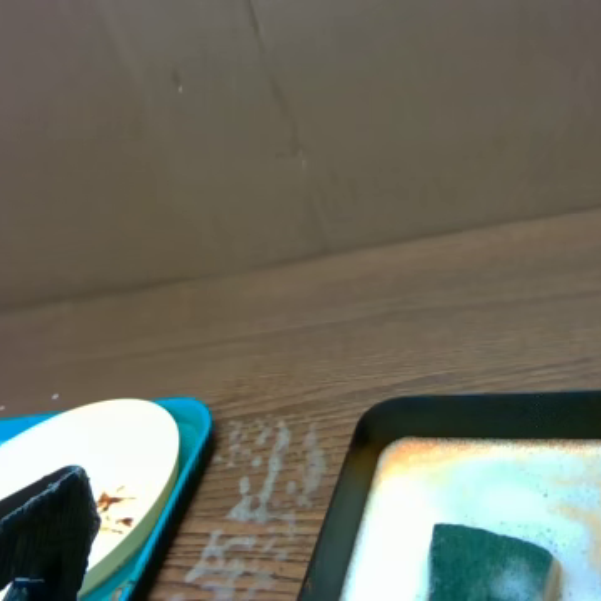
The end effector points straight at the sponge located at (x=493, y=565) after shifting 6 centimeters right and 12 centimeters down.
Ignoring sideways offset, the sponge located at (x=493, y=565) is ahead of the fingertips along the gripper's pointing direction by 9 centimeters.
